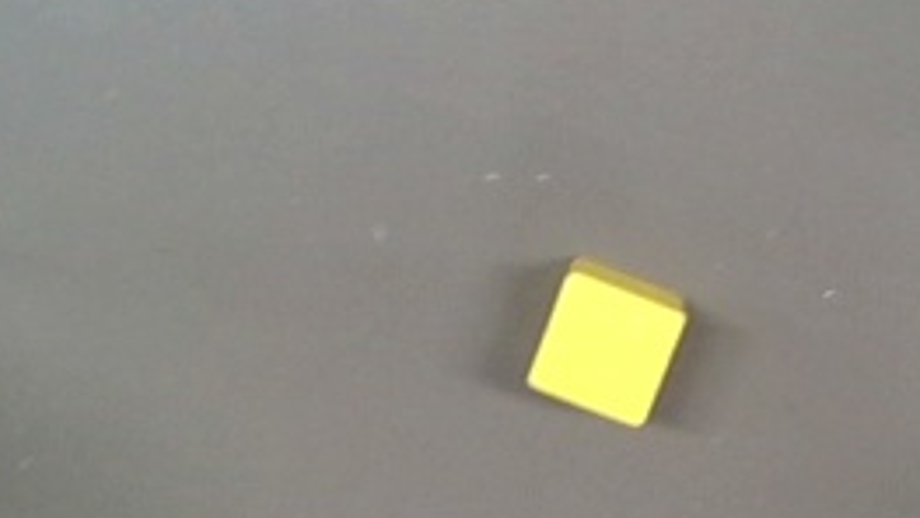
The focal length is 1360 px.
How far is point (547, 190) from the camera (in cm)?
57.7
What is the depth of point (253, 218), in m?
0.586
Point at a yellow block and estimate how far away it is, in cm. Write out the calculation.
Position in the image: (613, 327)
Endpoints: (584, 406), (633, 279)
Span in the image = √((633 - 584)² + (406 - 279)²) = 136 px
Real span ≈ 5.6 cm
Distance = focal length × real span / span in the image = 1360 × 5.6 / 136 = 56.0 cm
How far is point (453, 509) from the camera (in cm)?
60.2
